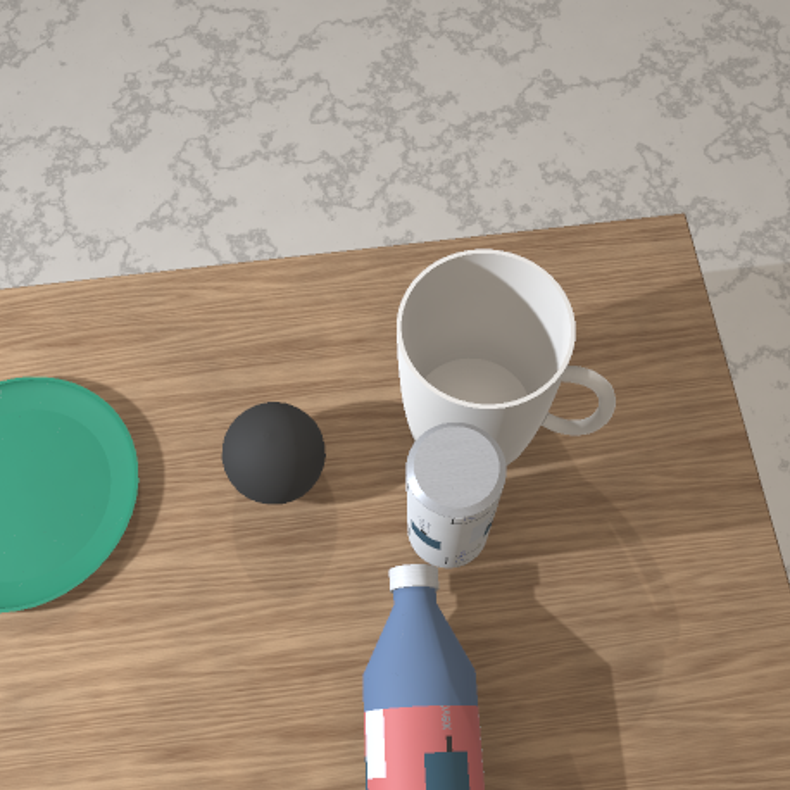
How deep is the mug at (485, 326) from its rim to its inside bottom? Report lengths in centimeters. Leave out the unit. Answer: 13.1
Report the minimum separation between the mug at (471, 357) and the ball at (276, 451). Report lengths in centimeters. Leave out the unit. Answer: 5.6
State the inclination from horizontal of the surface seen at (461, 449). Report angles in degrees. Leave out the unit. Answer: 0
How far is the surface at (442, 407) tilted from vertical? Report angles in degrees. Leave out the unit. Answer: 0
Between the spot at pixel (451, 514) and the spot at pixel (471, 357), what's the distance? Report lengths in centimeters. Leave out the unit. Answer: 19.8
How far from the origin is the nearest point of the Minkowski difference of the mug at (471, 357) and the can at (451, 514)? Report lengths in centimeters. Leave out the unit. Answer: 0.8
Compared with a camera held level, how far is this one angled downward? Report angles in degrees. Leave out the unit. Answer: 67
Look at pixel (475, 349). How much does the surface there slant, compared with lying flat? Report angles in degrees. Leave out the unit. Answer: 84
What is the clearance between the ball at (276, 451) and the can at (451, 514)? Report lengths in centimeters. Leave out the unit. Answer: 6.1
